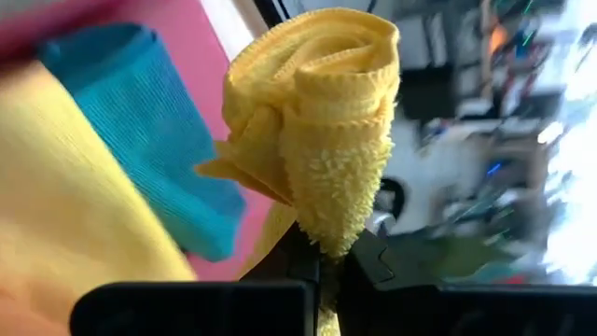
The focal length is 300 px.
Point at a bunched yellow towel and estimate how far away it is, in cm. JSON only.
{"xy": [317, 121], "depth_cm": 7.3}
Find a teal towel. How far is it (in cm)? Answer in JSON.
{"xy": [140, 121], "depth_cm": 16.8}
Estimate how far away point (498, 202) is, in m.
3.563
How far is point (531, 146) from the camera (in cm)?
328.6
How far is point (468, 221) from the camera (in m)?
3.749
